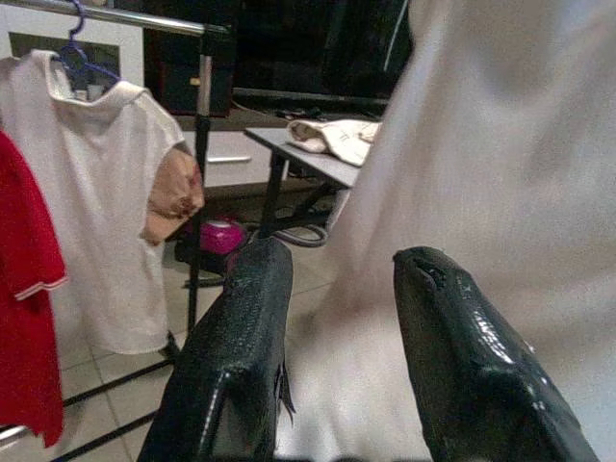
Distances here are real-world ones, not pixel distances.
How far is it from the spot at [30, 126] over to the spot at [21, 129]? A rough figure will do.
0.02 metres
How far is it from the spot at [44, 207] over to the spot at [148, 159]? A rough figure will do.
0.16 metres
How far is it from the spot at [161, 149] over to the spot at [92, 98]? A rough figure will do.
0.14 metres
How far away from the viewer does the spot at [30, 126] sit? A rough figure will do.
0.63 metres
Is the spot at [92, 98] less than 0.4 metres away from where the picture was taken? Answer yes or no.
no
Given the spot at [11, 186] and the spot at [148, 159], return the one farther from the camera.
the spot at [148, 159]
